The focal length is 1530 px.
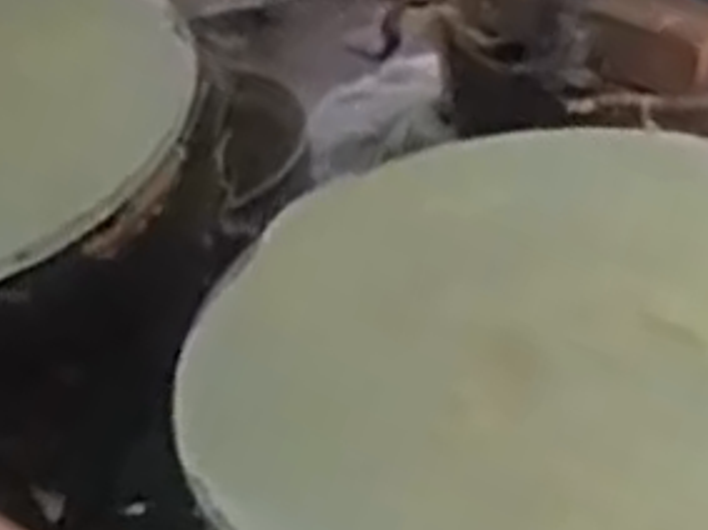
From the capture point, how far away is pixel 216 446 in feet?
2.576

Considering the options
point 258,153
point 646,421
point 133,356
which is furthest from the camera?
point 258,153

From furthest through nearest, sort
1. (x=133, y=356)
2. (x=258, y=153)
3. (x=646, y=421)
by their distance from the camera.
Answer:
(x=258, y=153)
(x=133, y=356)
(x=646, y=421)

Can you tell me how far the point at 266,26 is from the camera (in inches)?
103.63

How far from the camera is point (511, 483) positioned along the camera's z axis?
74.5 cm

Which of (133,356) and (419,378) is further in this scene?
(133,356)

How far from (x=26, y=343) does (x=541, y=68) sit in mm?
435

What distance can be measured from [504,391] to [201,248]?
0.324 metres

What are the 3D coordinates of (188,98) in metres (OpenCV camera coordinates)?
(-0.107, -0.109, 1.049)

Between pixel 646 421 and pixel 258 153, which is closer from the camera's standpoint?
pixel 646 421

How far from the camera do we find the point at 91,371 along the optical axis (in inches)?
37.63

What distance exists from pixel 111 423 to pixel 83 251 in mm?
105

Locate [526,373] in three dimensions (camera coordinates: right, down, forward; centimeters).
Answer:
(8.8, 5.6, 78.2)

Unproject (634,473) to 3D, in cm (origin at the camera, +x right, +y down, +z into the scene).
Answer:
(13.6, 10.2, 73.3)

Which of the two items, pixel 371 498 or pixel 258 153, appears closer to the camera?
pixel 371 498

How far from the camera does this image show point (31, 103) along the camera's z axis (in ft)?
3.527

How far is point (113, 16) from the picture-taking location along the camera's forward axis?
1088mm

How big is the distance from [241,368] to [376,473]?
0.098m

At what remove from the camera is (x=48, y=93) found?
1.074 m

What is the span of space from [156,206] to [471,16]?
1.333 ft

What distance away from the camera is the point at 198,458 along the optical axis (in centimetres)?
78.2

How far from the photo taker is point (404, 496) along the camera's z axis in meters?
0.751

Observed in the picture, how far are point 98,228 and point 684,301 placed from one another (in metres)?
0.352
